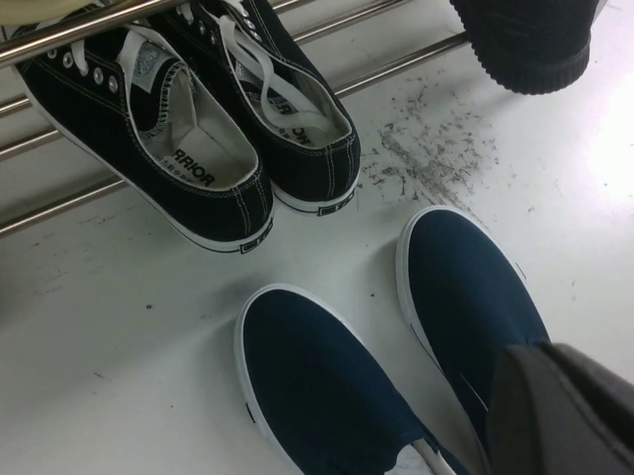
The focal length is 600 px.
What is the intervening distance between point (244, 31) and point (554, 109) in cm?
32.4

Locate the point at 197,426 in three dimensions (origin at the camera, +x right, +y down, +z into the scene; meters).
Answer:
(-0.089, 0.142, 0.445)

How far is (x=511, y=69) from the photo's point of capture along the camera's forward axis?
47.2 cm

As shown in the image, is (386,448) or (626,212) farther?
(626,212)

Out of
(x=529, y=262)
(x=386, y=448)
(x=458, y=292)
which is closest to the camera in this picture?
(x=386, y=448)

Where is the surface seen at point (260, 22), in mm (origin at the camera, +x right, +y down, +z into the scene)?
(-41, -157, 437)

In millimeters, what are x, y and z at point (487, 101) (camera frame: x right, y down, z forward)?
(163, -130, 576)

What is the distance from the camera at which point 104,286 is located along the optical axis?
490 millimetres

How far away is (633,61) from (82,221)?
0.548 m

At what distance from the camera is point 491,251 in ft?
1.525

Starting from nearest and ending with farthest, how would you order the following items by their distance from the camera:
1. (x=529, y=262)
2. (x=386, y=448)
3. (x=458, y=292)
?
1. (x=386, y=448)
2. (x=458, y=292)
3. (x=529, y=262)

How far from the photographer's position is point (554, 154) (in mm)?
553

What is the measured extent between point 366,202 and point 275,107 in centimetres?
15.7

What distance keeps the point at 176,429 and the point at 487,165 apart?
349mm

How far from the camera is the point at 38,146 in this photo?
0.535 meters

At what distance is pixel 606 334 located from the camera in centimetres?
48.3

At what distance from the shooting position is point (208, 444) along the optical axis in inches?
17.29

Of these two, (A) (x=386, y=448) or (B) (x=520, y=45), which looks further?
(B) (x=520, y=45)

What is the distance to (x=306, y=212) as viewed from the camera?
43.6cm

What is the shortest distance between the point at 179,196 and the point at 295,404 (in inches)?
6.30

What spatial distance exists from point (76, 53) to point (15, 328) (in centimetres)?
22.6

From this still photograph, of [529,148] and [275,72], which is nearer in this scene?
[275,72]

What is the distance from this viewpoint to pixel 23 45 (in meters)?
0.317
